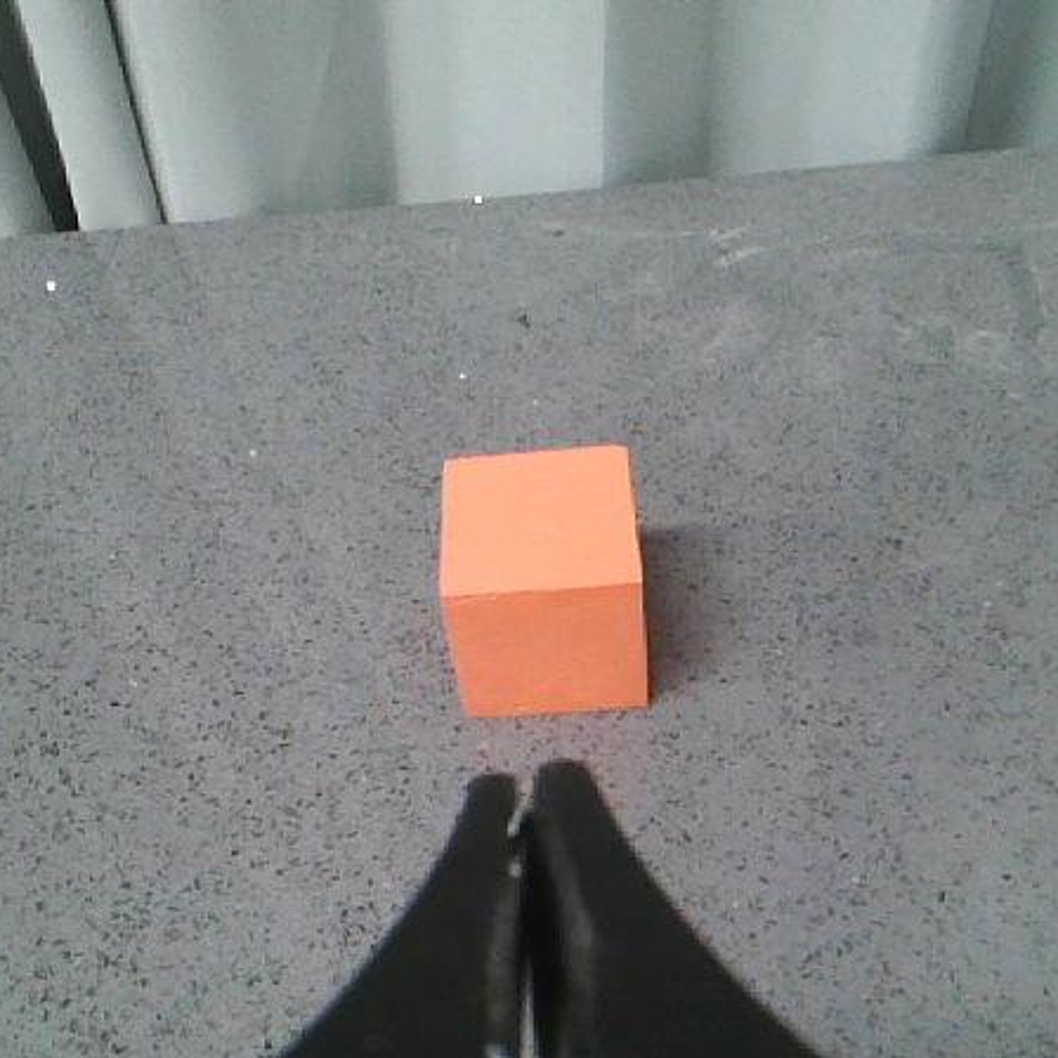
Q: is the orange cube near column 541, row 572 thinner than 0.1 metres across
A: yes
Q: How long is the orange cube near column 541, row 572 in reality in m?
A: Somewhere around 0.083 metres.
